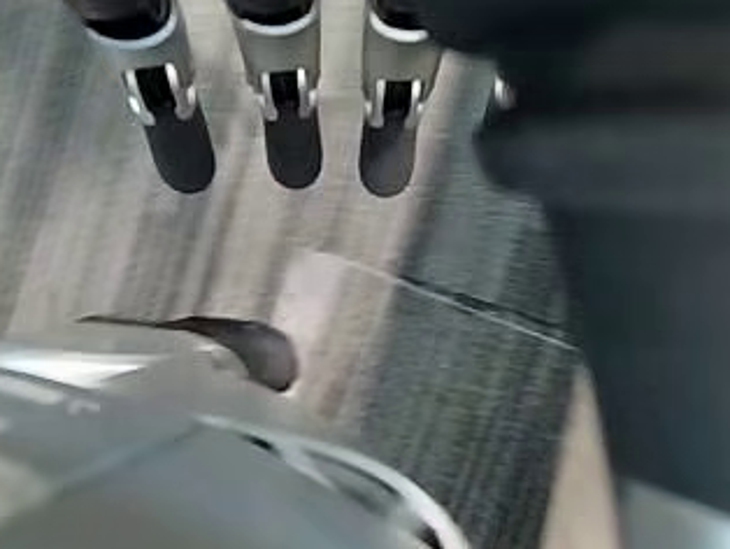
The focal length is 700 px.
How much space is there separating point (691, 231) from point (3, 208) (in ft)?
1.95

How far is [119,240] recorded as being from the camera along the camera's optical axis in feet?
1.84

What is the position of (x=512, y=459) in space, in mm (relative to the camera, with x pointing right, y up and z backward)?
(119, -151, -584)

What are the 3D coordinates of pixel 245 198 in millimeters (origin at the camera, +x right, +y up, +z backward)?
(-99, 62, -569)

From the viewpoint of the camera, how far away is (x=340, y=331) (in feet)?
1.89

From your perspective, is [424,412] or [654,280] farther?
[424,412]

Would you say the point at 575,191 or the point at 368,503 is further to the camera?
the point at 368,503

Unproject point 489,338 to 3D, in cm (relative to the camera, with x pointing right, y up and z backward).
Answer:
(10.0, -5.2, -58.5)

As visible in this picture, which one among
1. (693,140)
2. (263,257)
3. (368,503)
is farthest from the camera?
(263,257)

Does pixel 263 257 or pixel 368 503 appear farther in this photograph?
pixel 263 257

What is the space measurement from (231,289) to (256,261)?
3.1 centimetres

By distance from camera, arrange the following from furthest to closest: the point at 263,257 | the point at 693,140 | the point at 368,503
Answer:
the point at 263,257, the point at 368,503, the point at 693,140

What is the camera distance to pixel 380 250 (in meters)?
0.58

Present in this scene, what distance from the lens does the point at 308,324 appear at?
574mm

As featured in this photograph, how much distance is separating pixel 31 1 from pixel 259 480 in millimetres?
547

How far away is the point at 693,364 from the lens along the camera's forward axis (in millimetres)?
58

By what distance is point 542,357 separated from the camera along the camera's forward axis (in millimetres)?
586

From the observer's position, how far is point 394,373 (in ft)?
1.91

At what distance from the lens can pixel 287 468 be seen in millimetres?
161

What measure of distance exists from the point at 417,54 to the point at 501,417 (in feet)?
1.57

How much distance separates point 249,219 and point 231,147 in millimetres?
61

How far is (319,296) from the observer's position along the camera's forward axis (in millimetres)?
574
